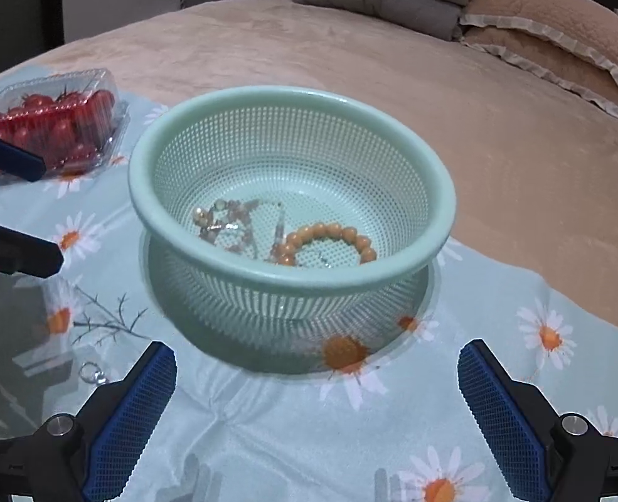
Distance of pixel x=39, y=409 from camera < 0.3 m? Yes or no?
Answer:
yes
As seen in the photo, which lies farther from the camera: pixel x=2, y=156 or the pink bed cover at x=533, y=125?
Answer:
the pink bed cover at x=533, y=125
Is a daisy-print cloth visible? Yes or no?
Answer:
yes
Give the depth of the mint-green perforated basket at x=430, y=226 relative to the camera. Report lengths in m. A rough figure will do.
Answer:
0.21 m
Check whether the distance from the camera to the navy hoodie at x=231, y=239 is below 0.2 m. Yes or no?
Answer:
I can't see the navy hoodie here.
